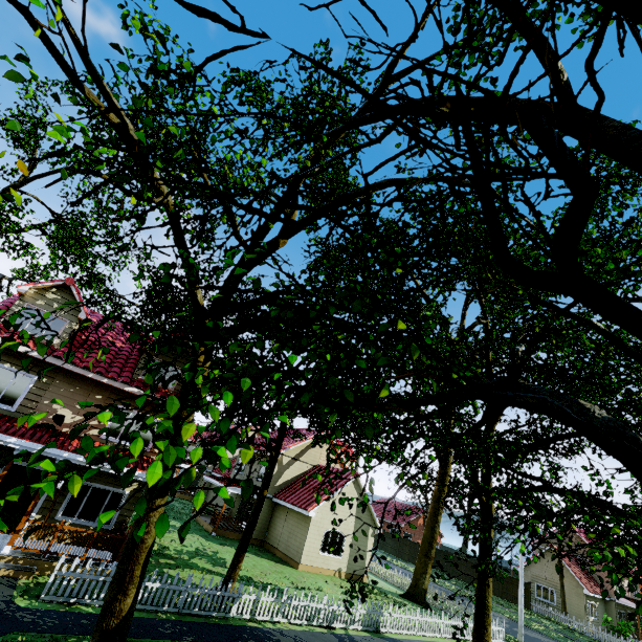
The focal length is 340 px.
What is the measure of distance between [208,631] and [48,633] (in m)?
4.50

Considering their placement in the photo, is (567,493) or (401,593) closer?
(567,493)

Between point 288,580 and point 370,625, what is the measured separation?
16.4 feet

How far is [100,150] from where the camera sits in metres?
3.61

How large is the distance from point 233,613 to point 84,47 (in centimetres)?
1634

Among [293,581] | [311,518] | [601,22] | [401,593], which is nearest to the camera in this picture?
[601,22]

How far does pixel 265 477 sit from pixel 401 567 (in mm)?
33357

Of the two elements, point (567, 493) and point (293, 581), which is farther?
point (293, 581)

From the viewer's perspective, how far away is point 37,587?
9.90m

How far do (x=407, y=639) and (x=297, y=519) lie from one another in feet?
32.1

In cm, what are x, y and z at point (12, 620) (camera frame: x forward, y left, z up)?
(817, 751, -729)

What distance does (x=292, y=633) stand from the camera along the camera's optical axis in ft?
40.2

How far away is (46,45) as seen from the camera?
4.70 meters

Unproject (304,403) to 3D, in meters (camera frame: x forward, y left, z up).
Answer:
(3.33, 0.17, -0.83)

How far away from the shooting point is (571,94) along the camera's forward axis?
423 cm

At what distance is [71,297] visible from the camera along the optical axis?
14293 millimetres

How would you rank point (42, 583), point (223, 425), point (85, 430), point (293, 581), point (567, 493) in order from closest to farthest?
point (223, 425) < point (567, 493) < point (42, 583) < point (85, 430) < point (293, 581)

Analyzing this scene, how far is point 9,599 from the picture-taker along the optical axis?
8.95 m

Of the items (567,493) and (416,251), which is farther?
(416,251)

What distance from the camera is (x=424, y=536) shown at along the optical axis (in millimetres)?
24091

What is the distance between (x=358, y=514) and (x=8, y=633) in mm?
20792

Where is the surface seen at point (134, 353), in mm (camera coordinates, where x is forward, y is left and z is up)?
(16628, 9210, -1617)

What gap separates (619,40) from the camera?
6476 mm
